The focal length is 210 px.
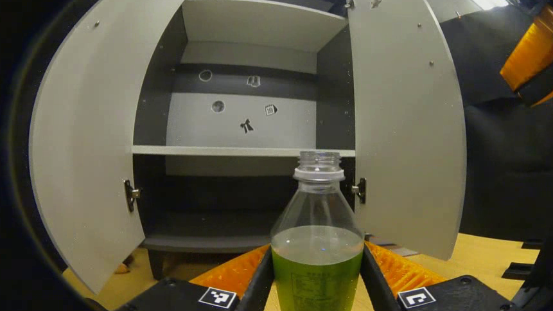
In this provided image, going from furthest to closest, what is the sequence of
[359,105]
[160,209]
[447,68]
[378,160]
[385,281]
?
1. [160,209]
2. [359,105]
3. [378,160]
4. [447,68]
5. [385,281]

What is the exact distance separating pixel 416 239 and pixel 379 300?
252mm

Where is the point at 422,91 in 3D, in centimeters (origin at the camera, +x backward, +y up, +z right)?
(-24.0, 11.3, 21.6)

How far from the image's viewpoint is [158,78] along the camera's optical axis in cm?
40.8

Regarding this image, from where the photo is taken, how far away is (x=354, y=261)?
10.0cm

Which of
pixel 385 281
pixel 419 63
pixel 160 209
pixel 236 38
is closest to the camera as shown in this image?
pixel 385 281

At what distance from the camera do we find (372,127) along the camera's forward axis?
364mm

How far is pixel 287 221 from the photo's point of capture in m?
0.117

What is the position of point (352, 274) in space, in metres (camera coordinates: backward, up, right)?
(-0.100, -0.084, 0.042)

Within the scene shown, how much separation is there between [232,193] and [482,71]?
1.286m

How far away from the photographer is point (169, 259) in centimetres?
42.3

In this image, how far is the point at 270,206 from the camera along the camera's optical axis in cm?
60.5

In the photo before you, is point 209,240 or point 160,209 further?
point 160,209

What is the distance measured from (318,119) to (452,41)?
1.043 metres

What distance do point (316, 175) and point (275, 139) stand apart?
538mm

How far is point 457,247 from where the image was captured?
0.367 meters

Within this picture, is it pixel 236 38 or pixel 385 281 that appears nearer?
pixel 385 281

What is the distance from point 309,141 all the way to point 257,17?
0.478 m

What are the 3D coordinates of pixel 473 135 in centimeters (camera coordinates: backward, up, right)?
(-68.1, 12.0, 98.3)

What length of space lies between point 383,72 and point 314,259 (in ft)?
1.250

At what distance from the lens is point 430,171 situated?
0.232 metres

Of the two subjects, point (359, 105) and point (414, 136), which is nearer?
point (414, 136)

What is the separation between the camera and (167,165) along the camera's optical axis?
21.06 inches
